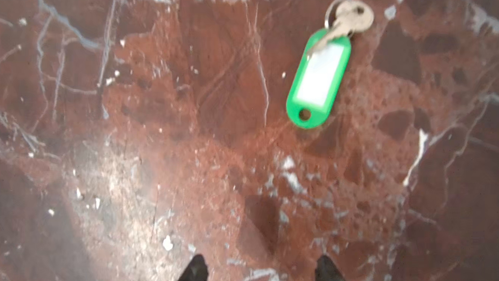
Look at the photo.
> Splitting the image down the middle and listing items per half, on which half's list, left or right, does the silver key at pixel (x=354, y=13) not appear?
Left.
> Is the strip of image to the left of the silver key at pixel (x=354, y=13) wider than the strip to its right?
Yes.
